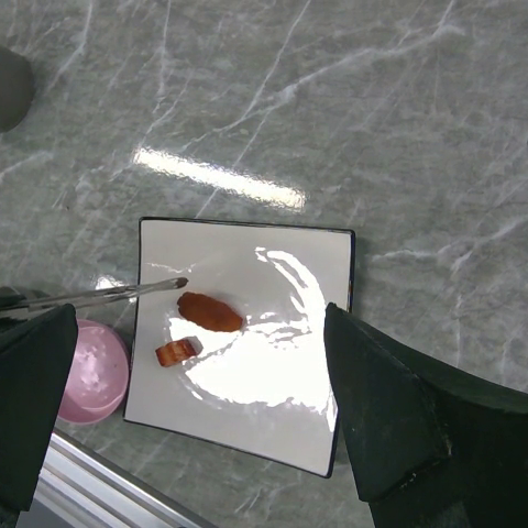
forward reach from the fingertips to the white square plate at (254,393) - 8.5 centimetres.
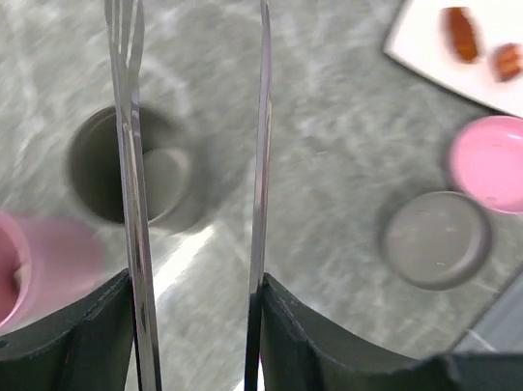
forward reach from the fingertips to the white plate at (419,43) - 35.5 centimetres.
